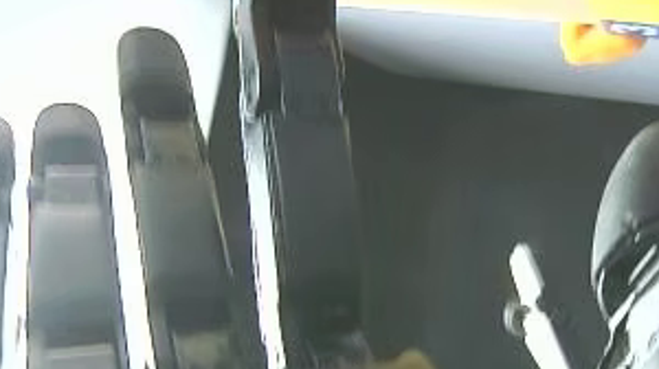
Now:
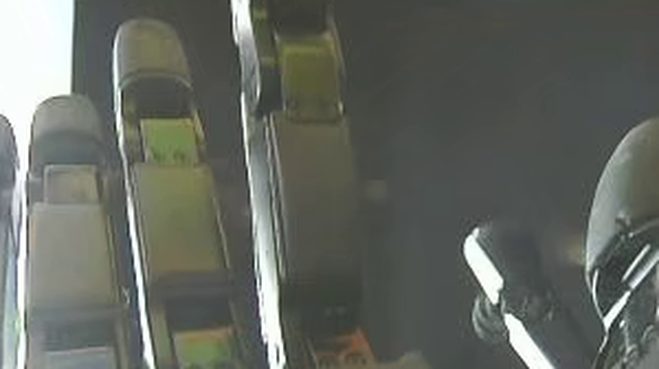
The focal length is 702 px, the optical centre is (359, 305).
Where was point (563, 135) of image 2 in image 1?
[582, 219]
